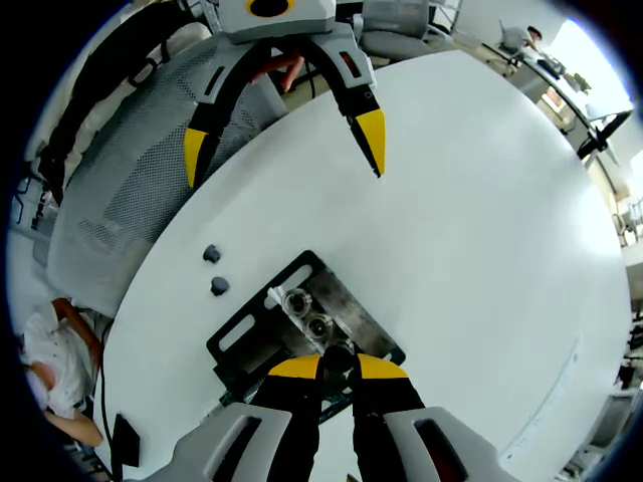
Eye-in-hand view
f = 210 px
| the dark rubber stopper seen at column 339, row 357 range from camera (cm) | 11.7 |
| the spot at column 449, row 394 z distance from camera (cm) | 16.4 |
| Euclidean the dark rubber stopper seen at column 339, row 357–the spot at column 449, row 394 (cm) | 15.4 |
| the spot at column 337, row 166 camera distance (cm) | 21.9 |
